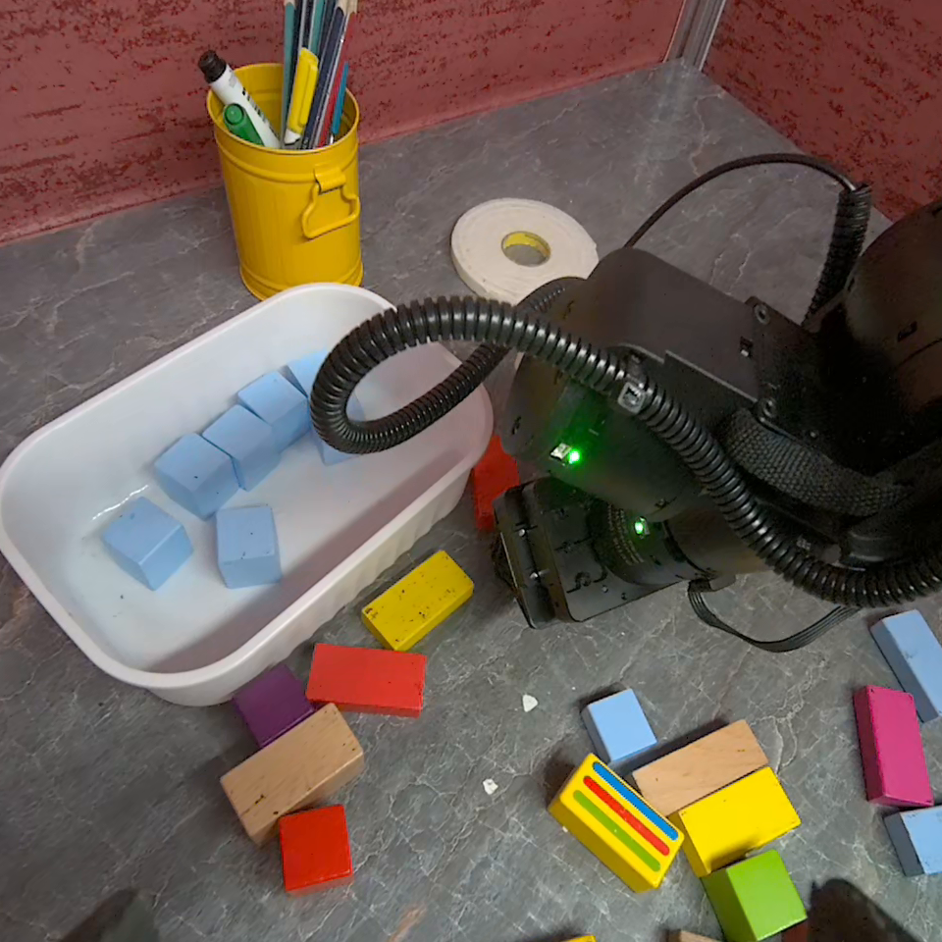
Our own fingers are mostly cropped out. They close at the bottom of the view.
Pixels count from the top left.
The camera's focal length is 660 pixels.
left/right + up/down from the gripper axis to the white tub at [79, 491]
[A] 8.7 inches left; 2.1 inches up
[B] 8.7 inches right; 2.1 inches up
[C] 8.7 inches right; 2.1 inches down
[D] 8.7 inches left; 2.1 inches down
D
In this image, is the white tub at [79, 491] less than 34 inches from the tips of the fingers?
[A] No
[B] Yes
B
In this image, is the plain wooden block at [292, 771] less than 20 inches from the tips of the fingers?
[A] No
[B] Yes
B
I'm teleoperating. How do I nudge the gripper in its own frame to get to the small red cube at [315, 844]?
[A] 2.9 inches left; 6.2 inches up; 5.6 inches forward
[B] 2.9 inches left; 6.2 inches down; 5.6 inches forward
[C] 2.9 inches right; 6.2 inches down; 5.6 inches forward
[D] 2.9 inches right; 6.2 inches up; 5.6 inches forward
B
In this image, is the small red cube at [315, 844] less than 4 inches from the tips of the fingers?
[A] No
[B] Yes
A
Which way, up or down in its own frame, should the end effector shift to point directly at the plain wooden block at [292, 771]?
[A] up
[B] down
B
